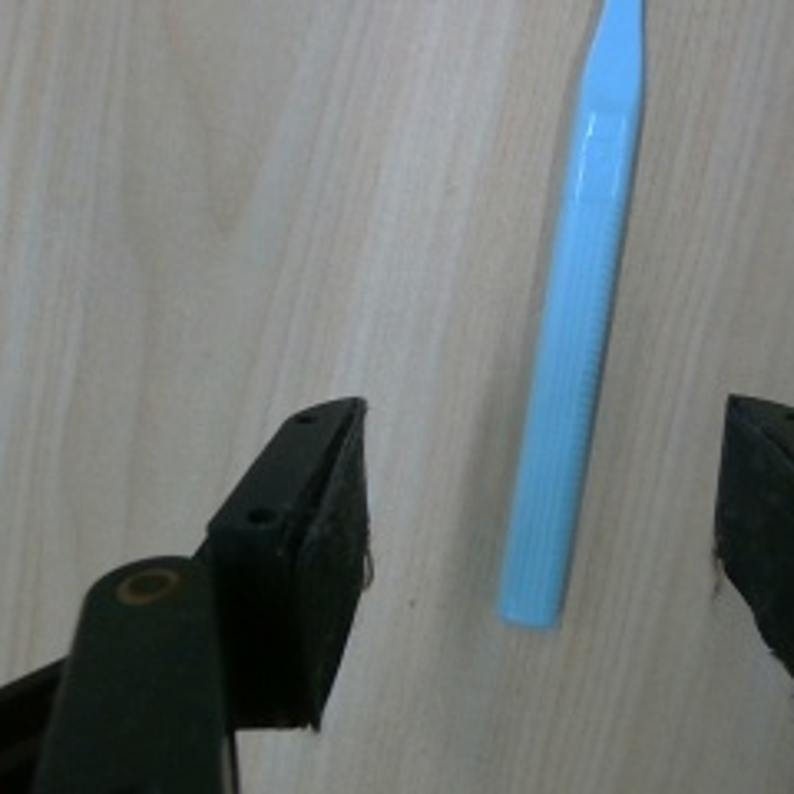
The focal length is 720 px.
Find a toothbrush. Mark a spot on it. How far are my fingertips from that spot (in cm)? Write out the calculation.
Where the fingertips would meet: pixel (547, 445), depth ≈ 11.4 cm
Toothbrush: pixel (550, 468), depth ≈ 14.3 cm
Forward = object depth - fingertip depth = 14.3 - 11.4 = 2.9 cm
Right of the fingertips ≈ 0.3 cm
Down from the fingertips ≈ 0.7 cm
Distance = sqrt(forward^2 + right^2 + down^2) = sqrt(2.9^2 + 0.3^2 + 0.7^2) = 3.0 cm
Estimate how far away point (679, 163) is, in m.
0.145
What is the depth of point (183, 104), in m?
0.157
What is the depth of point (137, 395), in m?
0.160
